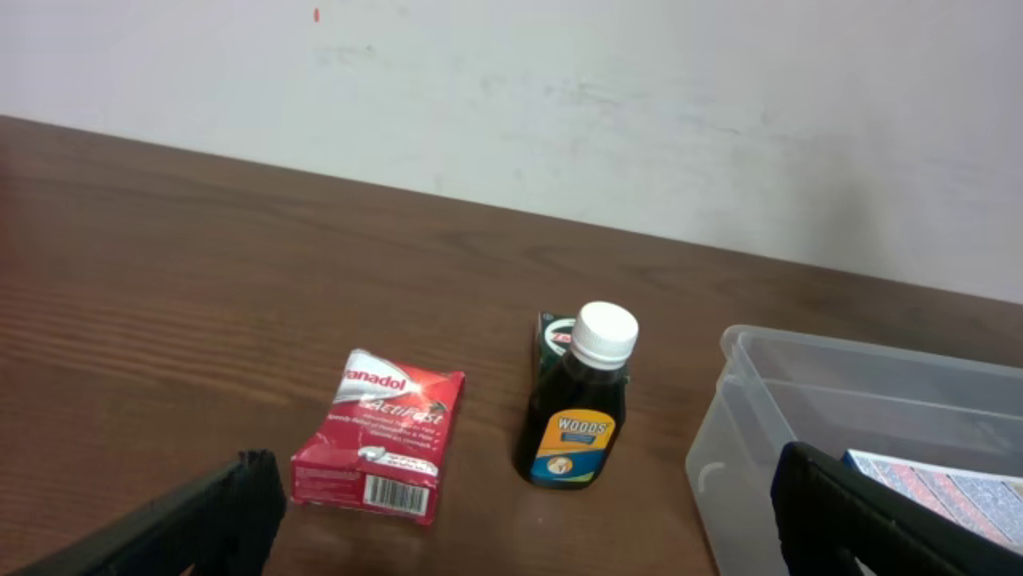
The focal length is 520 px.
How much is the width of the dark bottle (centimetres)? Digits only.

4.7

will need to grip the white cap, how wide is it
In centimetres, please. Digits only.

2.9

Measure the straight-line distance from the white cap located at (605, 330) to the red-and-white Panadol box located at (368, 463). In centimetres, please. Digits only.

12.8

